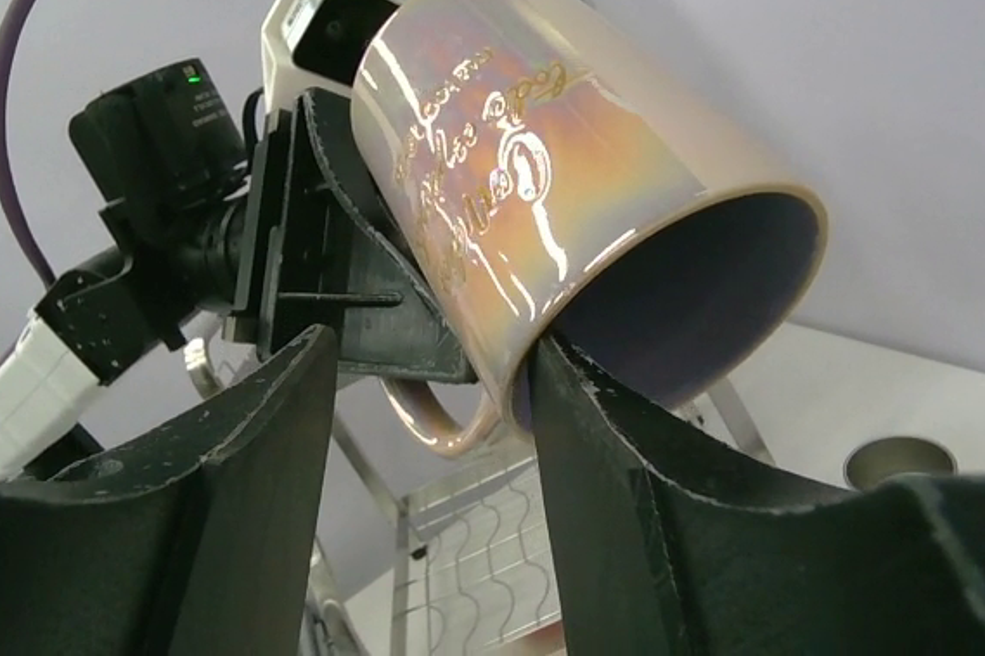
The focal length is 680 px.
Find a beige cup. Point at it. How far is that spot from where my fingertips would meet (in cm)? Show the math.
Where the fingertips would meet: at (431, 338), depth ≈ 14.9 cm
Beige cup: at (570, 192), depth ≈ 13.4 cm
Forward = object depth - fingertip depth = 13.4 - 14.9 = -1.5 cm
Right of the fingertips ≈ 2.8 cm
Down from the fingertips ≈ -3.1 cm
Total distance = √(forward² + right² + down²) = √((-1.5)² + 2.8² + (-3.1)²) = 4.4 cm
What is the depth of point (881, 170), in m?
0.66
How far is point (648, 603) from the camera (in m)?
0.07
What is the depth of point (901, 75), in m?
0.59
